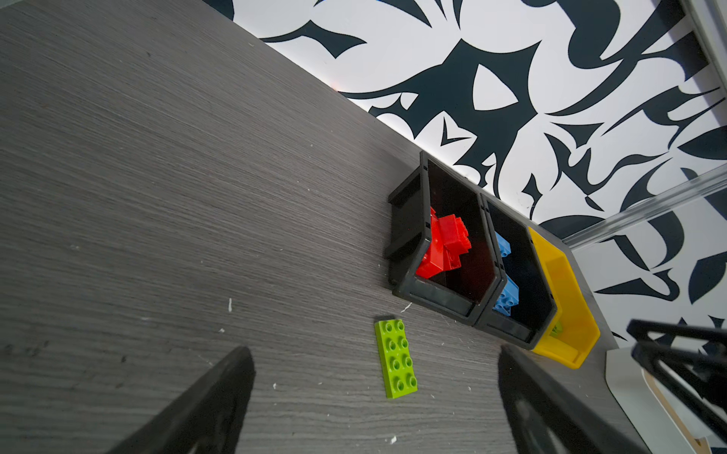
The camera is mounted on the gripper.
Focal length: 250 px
is the surface at <491, 143> behind the surface at <465, 285> depth-wise
Write 1 for yes and 0 for no.
1
Find out if the surface at <178, 243> is farther than 80 millimetres from the camera
Write 1 for yes and 0 for no.
1
In terms of depth, which comes first from the camera: the surface at <141, 118> or the surface at <468, 352>?
The surface at <141, 118> is closest.
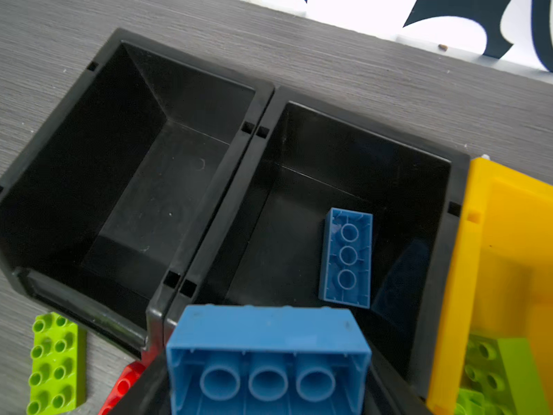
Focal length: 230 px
Find out if the surface at <54, 291> is farther than 270 millimetres from the camera
Write 1 for yes and 0 for no.
0
In terms of depth, which comes first from the camera: the surface at <262, 56> or the surface at <298, 267>?
The surface at <298, 267> is closest.
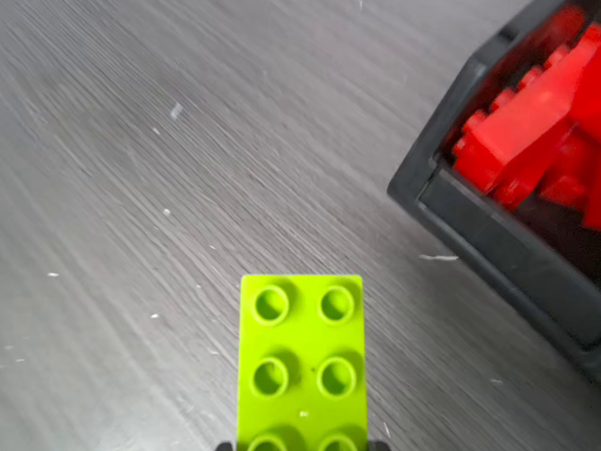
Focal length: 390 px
Find out if the surface at <233, 286> is farther than 100 millimetres from the camera
Write 1 for yes and 0 for no.
1
In terms of depth, which comes first from the camera: the surface at <167, 395> or the surface at <103, 59>?
The surface at <167, 395> is closest.
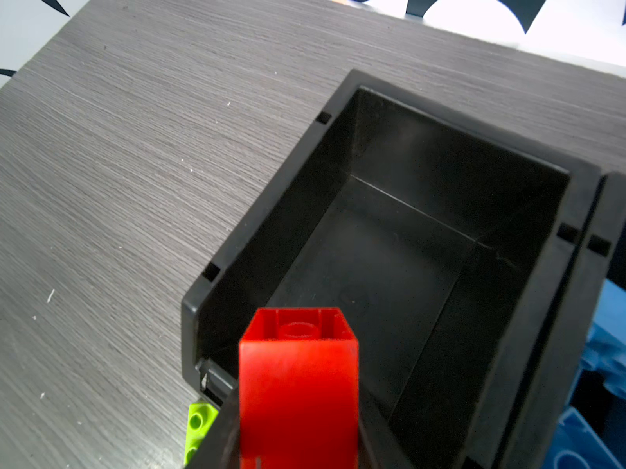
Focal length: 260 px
Find out if the surface at <167, 108> is farther than 100 millimetres from the camera
Write 1 for yes and 0 for no.
1
In terms of depth, which comes first from the camera: the surface at <325, 92> or the surface at <536, 254>?
The surface at <536, 254> is closest.
